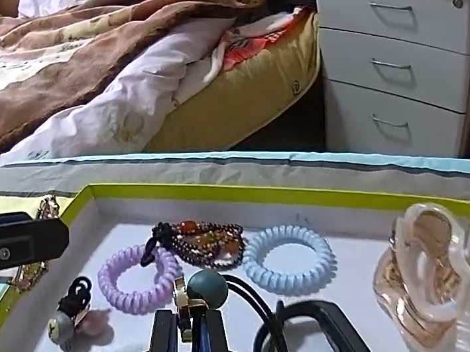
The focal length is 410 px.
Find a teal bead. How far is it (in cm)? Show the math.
Position in the image: (208, 288)
Edges: (190, 277), (227, 298)
Size in pixels = √((227 - 190)² + (298 - 277)²) = 43 px
Actual size ≈ 1.4 cm
Distance from the camera = focal length · actual size / size in pixels = 410 · 1.4 / 43 = 13.3 cm
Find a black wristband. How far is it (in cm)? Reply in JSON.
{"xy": [326, 347], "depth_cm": 19.7}
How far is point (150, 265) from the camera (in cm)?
27.0
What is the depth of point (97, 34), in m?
1.069
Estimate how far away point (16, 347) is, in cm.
23.1
